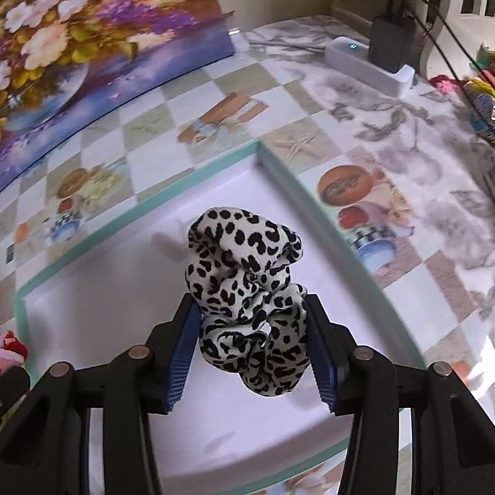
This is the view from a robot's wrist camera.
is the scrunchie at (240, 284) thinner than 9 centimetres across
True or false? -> True
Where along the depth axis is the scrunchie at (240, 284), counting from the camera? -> 0.103 metres
